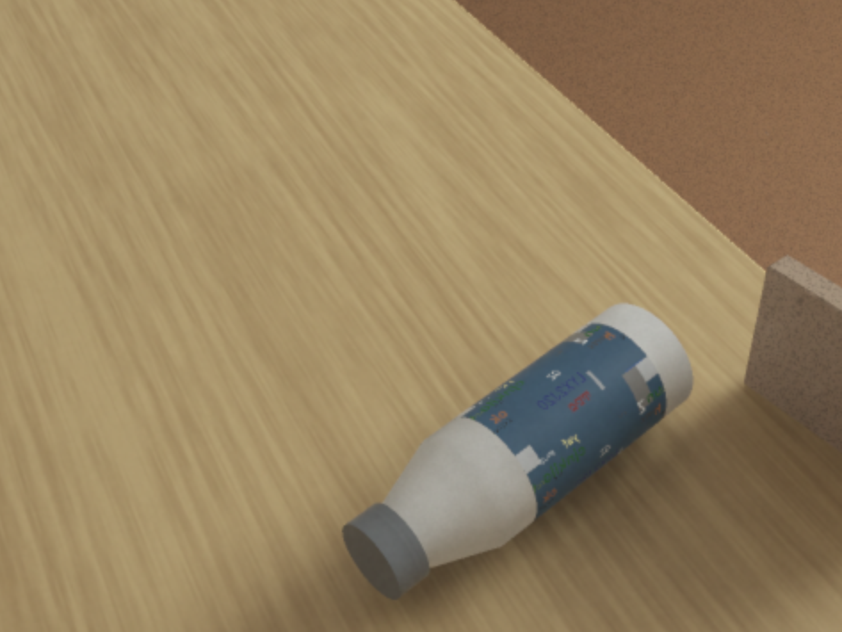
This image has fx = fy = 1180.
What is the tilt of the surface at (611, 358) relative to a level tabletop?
14°
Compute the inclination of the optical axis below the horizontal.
44°
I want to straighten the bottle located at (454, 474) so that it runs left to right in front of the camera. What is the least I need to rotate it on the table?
42°
